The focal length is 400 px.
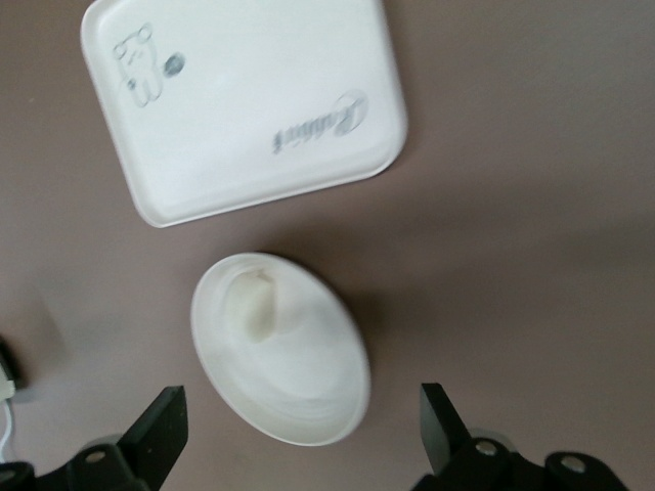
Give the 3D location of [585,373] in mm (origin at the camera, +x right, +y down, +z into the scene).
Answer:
(170, 84, 261)

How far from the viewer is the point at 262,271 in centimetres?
34.2

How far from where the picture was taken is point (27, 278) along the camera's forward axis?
58.7 cm

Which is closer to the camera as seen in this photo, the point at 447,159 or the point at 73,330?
the point at 447,159

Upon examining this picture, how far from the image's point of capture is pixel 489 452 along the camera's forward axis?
0.331 feet

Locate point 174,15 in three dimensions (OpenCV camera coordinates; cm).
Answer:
(-13.0, -19.4, 32.8)

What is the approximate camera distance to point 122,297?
1.599 ft

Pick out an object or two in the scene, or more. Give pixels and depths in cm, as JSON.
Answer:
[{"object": "plate", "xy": [307, 384], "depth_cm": 36.3}]

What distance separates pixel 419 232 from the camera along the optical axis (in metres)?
0.288

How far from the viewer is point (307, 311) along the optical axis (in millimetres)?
337

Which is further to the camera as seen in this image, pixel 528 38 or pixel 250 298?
pixel 250 298

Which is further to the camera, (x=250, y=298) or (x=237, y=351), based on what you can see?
(x=237, y=351)

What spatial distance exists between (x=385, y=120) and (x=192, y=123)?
18.1 centimetres

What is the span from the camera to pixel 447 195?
0.890 feet

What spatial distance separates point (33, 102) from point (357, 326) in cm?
46.2

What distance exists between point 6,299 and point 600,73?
81.3 cm

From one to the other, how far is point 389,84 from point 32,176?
492 millimetres

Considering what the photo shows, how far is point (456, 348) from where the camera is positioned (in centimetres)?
30.0
